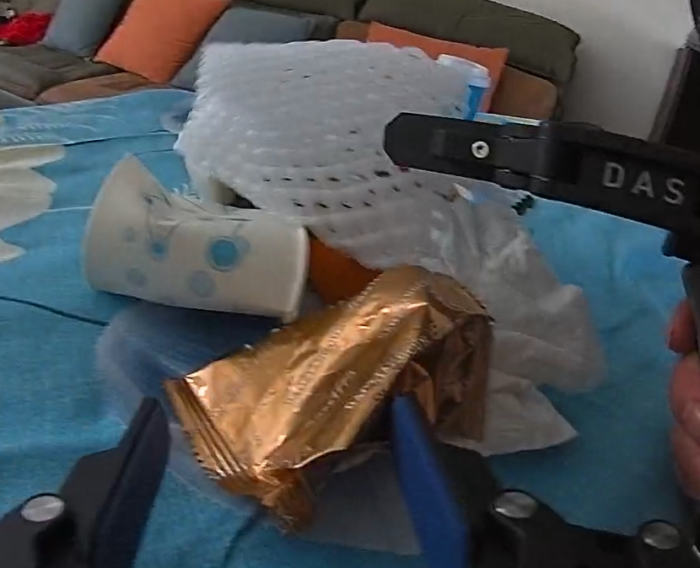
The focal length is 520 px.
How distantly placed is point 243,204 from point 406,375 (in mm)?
105

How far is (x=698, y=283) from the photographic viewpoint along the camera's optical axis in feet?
0.457

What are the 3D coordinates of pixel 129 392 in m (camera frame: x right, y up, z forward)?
(-0.069, -0.035, 0.152)

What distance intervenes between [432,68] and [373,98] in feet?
0.124

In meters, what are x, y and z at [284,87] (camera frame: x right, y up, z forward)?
(-0.023, 0.075, 0.187)

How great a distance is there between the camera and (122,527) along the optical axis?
0.246ft

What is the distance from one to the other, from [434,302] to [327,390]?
3.9cm

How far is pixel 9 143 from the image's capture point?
0.279m

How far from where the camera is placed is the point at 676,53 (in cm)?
133.7

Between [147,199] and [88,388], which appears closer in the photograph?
[88,388]

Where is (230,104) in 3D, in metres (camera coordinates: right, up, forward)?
(-0.044, 0.069, 0.187)

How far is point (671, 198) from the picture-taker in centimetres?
10.6

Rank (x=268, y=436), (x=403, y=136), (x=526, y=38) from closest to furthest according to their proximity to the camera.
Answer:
(x=268, y=436) < (x=403, y=136) < (x=526, y=38)

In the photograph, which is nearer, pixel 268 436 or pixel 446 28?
pixel 268 436

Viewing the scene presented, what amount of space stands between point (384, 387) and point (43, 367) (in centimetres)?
11.1

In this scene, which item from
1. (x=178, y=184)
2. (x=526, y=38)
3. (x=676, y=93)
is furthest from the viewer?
(x=526, y=38)

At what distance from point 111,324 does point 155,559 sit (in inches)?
3.71

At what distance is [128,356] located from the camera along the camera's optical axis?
0.540ft

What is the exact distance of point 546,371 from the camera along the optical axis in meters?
0.187

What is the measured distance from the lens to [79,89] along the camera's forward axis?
142.2 centimetres

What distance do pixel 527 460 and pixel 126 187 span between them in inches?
6.84

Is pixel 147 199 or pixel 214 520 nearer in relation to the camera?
pixel 214 520

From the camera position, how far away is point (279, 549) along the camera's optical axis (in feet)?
0.397
